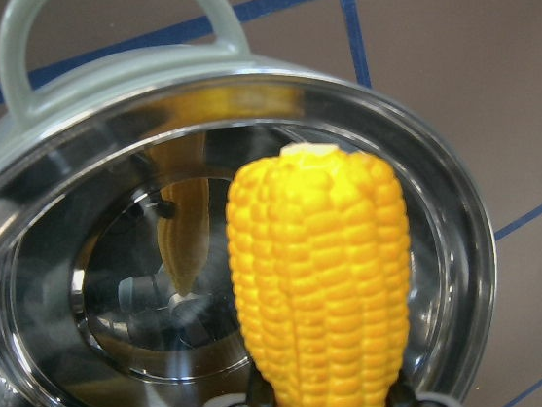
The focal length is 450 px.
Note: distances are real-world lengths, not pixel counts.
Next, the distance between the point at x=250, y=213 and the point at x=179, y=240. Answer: 12.8 centimeters
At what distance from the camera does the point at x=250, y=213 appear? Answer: 12.3 centimeters
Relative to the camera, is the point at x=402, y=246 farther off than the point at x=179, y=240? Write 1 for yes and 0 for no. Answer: 0
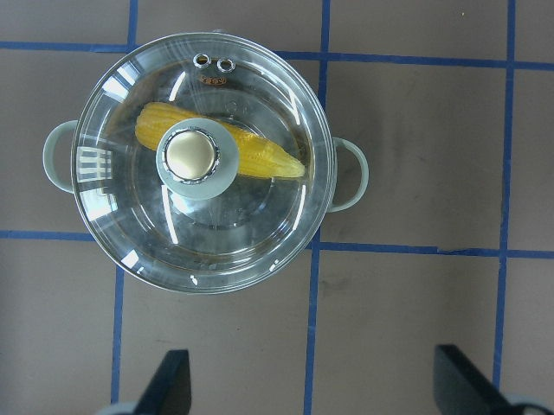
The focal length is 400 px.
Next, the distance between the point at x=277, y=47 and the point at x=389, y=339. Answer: 39.2 centimeters
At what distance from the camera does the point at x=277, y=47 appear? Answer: 50.0 centimeters
